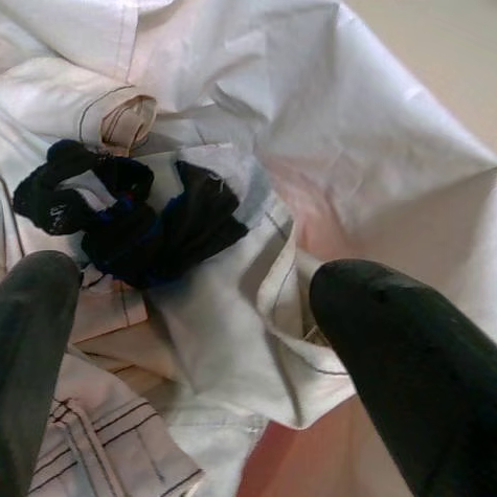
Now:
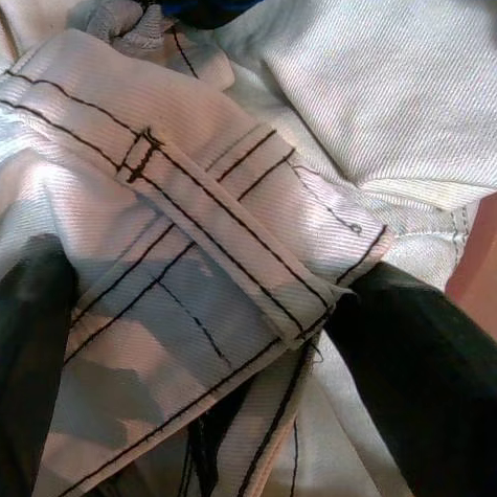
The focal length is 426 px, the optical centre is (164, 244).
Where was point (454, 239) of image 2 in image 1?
[252, 431]
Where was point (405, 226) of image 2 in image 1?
[220, 422]
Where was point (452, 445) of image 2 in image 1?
on the gripper
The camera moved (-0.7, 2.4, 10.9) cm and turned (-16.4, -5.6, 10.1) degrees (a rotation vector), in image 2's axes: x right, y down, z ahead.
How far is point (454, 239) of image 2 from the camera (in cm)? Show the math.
Match in image 1: (252, 431)
Lens distortion: small
Corrected for the turn = (252, 431) rotated by (16.4, 5.6, -10.1) degrees = (308, 282)
Disparity in x = 308 - 454 = -146 px
Pixels from centre = 308 - 164 = 144 px
Depth = (focal length * move right - pixels from centre * move ahead) / disparity = (426 * (-0.7) - 144 * 10.9) / (-146) = (-298.2 - 1569.6) / (-146) = -1867.8 / (-146) = 12.8 cm
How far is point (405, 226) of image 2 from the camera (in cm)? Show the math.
Match in image 1: (220, 422)
Lens distortion: small
Corrected for the turn = (220, 422) rotated by (16.4, 5.6, -10.1) degrees = (276, 278)
Disparity in x = 276 - 405 = -129 px
Pixels from centre = 276 - 164 = 112 px
Depth = (focal length * move right - pixels from centre * move ahead) / disparity = (426 * (-0.7) - 112 * 10.9) / (-129) = (-298.2 - 1220.8) / (-129) = -1519 / (-129) = 11.8 cm
